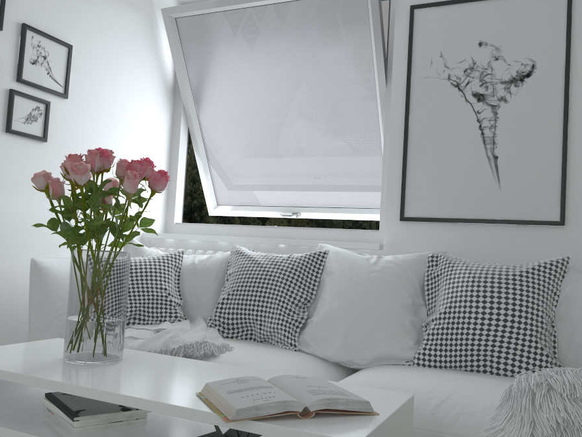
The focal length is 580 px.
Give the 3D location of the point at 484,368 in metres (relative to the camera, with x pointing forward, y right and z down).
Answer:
(2.06, 0.68, 0.53)

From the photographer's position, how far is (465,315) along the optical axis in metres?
2.11

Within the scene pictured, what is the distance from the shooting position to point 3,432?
4.62 feet

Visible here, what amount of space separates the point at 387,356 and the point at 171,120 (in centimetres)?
213

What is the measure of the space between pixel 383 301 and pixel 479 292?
1.20 ft

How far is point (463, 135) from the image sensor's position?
2741 mm

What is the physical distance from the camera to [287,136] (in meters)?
3.46

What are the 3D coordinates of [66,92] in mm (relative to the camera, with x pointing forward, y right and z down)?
(2812, -1095, -614)

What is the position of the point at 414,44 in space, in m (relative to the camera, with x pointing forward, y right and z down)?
(2.87, 0.61, -0.86)

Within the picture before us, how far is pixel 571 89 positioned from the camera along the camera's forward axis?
2.57 metres

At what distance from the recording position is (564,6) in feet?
8.55

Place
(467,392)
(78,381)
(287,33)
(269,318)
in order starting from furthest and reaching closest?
(287,33) > (269,318) > (467,392) > (78,381)

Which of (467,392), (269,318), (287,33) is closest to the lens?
(467,392)

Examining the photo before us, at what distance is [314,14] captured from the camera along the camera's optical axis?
3.08 meters

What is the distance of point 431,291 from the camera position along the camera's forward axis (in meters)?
2.33

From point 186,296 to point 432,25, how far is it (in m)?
1.77

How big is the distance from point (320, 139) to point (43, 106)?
58.9 inches

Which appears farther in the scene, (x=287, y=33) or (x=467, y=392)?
(x=287, y=33)

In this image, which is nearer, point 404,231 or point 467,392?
point 467,392

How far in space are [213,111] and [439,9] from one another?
146 cm

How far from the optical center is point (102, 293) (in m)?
1.56

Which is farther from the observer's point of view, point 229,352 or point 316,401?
point 229,352

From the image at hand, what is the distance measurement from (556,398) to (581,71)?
2.06 meters
